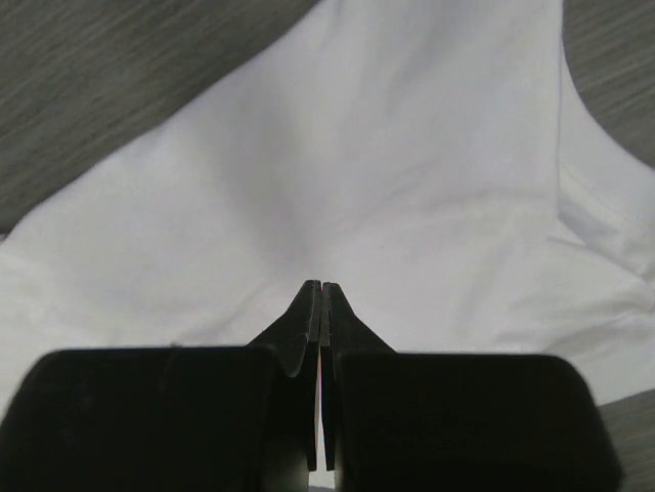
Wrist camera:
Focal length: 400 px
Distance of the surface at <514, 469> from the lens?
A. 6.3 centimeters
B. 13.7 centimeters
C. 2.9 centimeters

C

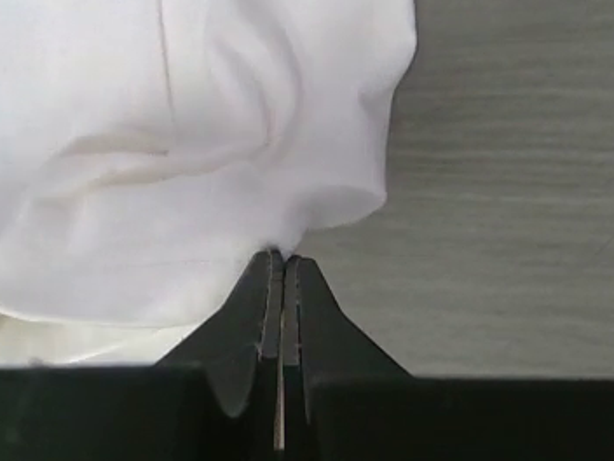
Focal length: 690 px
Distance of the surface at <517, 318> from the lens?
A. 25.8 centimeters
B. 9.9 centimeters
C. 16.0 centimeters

A

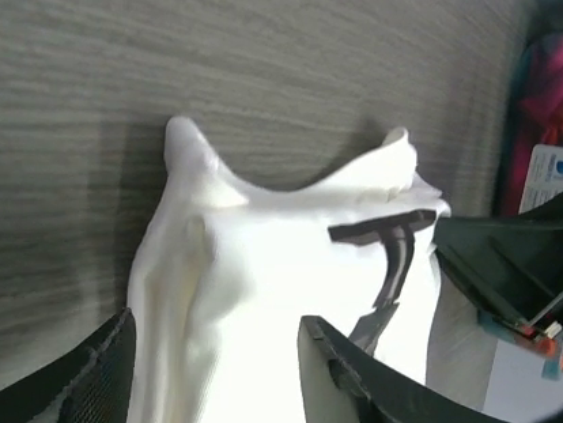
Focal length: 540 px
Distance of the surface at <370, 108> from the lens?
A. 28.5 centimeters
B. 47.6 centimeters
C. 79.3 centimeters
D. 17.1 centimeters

A

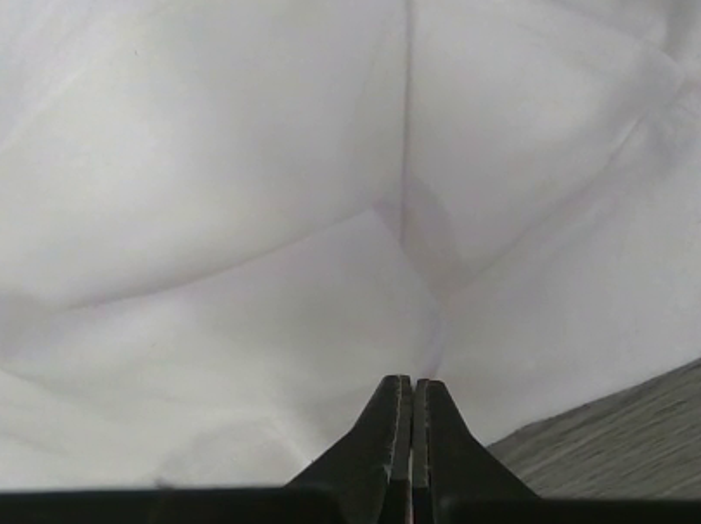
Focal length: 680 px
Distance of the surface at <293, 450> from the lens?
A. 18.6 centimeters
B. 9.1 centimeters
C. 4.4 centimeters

A

